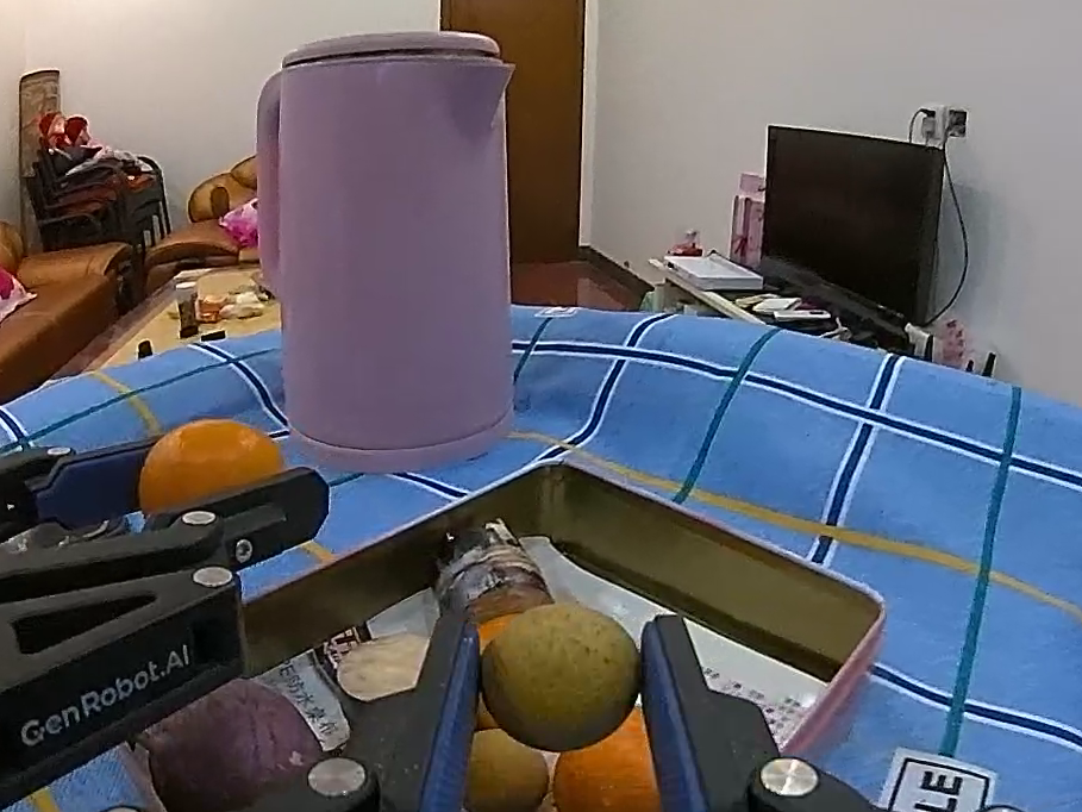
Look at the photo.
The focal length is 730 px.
- the yellow-green fruit @ 561,668 grasp width: 25 millimetres.
- the yellow-green fruit @ 561,668 z distance from camera: 111 millimetres.
- the pink kettle @ 376,136 camera distance: 322 millimetres.
- Distance (the pink kettle @ 376,136, the yellow-green fruit @ 561,668): 292 millimetres.
